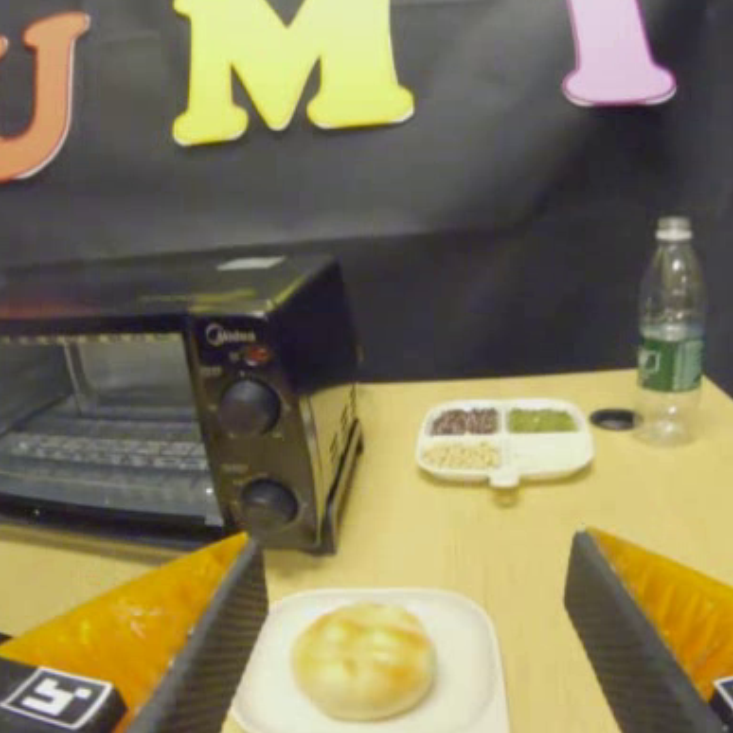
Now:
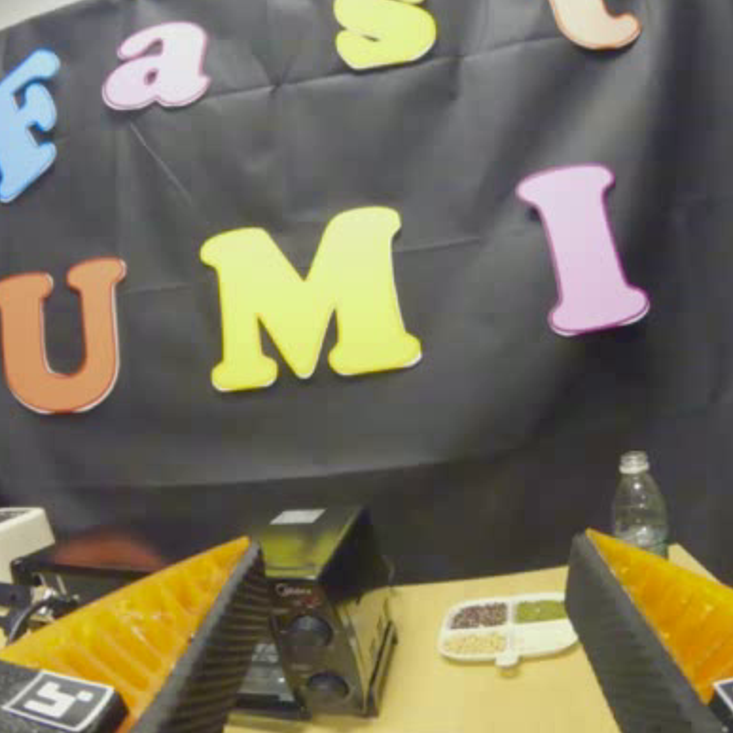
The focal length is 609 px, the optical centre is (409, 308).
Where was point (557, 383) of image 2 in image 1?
[567, 155]
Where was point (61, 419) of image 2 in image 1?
[1, 189]
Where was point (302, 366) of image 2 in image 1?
[276, 117]
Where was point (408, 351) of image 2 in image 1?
[398, 105]
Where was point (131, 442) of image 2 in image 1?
[77, 211]
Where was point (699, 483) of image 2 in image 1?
[710, 303]
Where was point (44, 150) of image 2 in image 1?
out of view
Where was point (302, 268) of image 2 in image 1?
[286, 15]
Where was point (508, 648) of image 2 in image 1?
[505, 464]
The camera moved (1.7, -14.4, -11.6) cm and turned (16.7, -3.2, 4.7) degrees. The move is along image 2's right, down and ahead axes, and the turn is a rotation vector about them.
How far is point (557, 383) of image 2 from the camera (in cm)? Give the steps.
In image 1: (567, 155)
Lens distortion: too large to triangulate
Depth ≈ 92.8 cm
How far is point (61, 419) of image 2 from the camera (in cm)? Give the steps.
In image 1: (1, 189)
Lens distortion: too large to triangulate
Depth ≈ 98.8 cm
